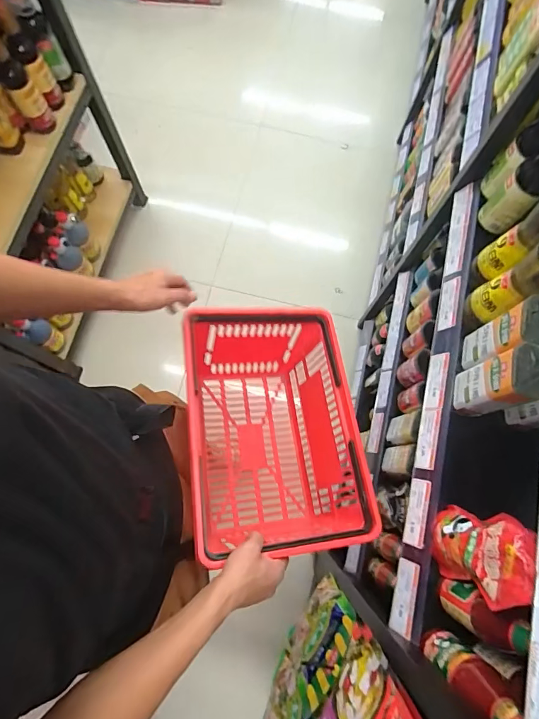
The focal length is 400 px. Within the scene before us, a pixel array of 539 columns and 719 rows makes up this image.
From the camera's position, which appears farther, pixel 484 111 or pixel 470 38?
pixel 470 38

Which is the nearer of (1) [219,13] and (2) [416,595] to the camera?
(2) [416,595]

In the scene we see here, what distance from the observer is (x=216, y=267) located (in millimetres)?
1884

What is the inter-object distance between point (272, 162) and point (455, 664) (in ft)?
5.67

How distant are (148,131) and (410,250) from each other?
1.24 meters

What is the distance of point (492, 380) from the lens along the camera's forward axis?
0.50 meters

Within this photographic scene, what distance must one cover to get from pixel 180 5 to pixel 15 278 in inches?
74.65

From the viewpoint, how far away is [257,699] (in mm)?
1182

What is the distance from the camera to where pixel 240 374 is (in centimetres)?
88.5

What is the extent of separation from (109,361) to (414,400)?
2.926ft

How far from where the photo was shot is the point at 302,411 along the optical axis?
0.86 metres

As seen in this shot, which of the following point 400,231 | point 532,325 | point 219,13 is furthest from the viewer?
point 219,13

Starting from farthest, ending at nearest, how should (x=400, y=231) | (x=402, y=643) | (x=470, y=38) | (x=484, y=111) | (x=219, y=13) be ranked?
(x=219, y=13) → (x=400, y=231) → (x=470, y=38) → (x=484, y=111) → (x=402, y=643)

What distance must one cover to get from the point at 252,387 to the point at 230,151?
1.22 m

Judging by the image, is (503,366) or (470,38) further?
(470,38)

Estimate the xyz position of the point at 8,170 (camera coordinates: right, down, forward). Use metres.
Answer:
(-0.650, -0.469, 0.983)

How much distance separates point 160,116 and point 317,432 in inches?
58.87

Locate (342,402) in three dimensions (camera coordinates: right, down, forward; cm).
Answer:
(13.5, 7.9, 73.1)

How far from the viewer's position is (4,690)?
22.6 cm

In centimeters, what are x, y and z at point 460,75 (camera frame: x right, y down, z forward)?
(49.3, -73.5, 102.3)

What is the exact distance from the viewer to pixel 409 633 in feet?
1.78

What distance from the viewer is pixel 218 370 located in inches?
34.05

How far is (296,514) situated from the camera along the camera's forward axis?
787 mm
